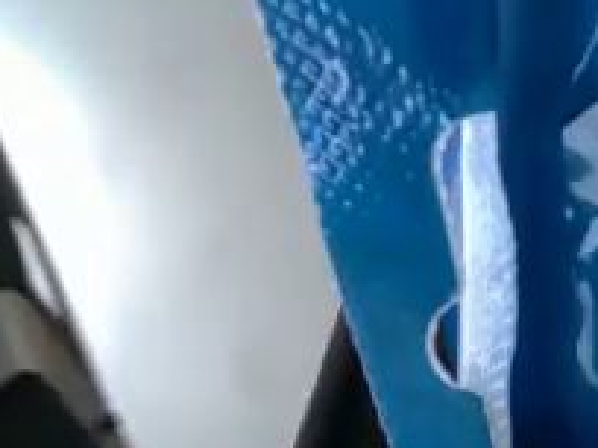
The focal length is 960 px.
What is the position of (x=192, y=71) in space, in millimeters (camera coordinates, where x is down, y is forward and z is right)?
(-284, 1838, -191)

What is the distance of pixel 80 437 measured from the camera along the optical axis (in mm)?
442

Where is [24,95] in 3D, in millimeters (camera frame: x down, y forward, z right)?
(-268, 2096, -563)

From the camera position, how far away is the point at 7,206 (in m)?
0.512

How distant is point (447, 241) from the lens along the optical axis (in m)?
0.061

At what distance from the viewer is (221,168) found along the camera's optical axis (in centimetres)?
170.7

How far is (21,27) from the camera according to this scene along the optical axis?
2.188 metres

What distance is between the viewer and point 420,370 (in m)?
0.064

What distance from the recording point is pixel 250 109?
1.715 metres

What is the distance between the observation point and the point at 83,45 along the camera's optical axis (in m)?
2.048

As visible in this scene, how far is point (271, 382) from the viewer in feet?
4.870

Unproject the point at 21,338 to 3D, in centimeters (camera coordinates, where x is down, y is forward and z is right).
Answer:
(5.3, 46.0, -12.6)
